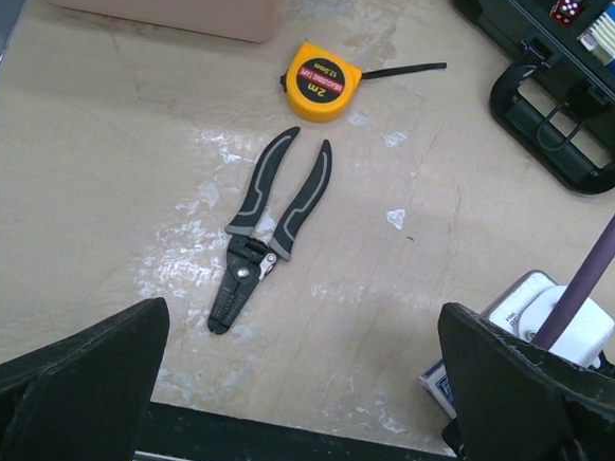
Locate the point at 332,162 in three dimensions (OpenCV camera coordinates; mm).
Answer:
(22, -58, 387)

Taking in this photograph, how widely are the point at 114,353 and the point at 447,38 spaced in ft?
1.35

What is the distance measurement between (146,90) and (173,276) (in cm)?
15.6

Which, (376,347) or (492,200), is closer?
(376,347)

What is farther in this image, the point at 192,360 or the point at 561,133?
the point at 561,133

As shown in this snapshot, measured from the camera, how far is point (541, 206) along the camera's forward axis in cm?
39.9

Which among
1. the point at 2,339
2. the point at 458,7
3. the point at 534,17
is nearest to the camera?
the point at 2,339

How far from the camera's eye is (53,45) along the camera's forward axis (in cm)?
38.1

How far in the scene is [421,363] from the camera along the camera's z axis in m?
0.37

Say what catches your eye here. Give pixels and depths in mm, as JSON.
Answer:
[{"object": "yellow tape measure", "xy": [321, 81], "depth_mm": 376}, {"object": "case handle", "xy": [548, 126], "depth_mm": 385}]

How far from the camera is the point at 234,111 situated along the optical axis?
38.6 centimetres

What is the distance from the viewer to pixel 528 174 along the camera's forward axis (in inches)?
15.85

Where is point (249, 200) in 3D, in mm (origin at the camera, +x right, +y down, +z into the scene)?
(-46, -24, 364)

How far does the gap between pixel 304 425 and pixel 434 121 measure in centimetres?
27.8

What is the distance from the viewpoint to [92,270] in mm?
354

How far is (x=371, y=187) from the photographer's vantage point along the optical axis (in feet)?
1.27

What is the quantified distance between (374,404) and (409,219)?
0.15 metres

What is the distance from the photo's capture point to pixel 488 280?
383 mm
